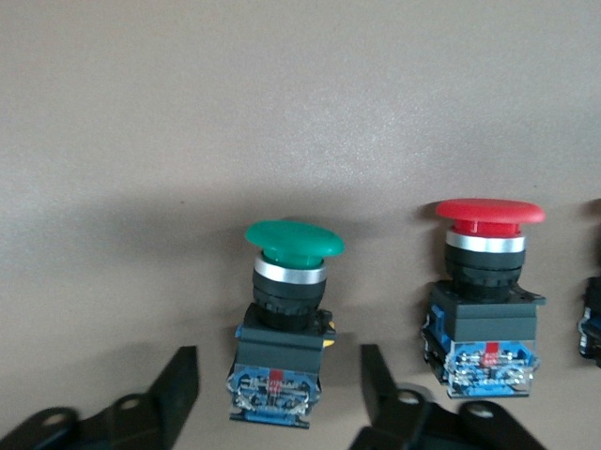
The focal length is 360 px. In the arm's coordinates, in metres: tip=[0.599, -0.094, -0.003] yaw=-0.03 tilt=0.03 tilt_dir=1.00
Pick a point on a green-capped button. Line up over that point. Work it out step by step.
Green-capped button: at (293, 244)
Spot straight below the gripper: (278, 358)
Gap right in the picture ≈ 0.007 m
Gap up in the picture ≈ 0.056 m
Picture right, in the arm's axes = (cos(yaw), sin(yaw)) = (cos(-0.03), sin(-0.03)) = (1.000, -0.030)
Picture up, in the arm's axes = (-sin(yaw), cos(yaw)) = (0.030, 1.000)
Move = gap right × picture right + gap up × picture up = 0.007 × (1.000, -0.030) + 0.056 × (0.030, 1.000) = (0.009, 0.056) m
Target = tip + move = (0.599, -0.094) + (0.009, 0.056) = (0.608, -0.038) m
Distance to move = √(0.009² + 0.056²) = 0.057 m
Lined up already (within 0.02 m)? 0.057 ≥ 0.02, so no
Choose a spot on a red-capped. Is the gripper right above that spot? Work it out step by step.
Red-capped: at (485, 217)
Spot straight below the gripper: (278, 358)
Gap right in the picture ≈ 0.077 m
Gap up in the picture ≈ 0.065 m
Picture right, in the arm's axes = (cos(yaw), sin(yaw)) = (cos(-0.03), sin(-0.03)) = (1.000, -0.030)
Picture up, in the arm's axes = (-sin(yaw), cos(yaw)) = (0.030, 1.000)
Move = gap right × picture right + gap up × picture up = 0.077 × (1.000, -0.030) + 0.065 × (0.030, 1.000) = (0.079, 0.063) m
Target = tip + move = (0.599, -0.094) + (0.079, 0.063) = (0.678, -0.031) m
Distance to move = √(0.079² + 0.063²) = 0.101 m
Lined up (within 0.02 m)? 0.101 ≥ 0.02, so no
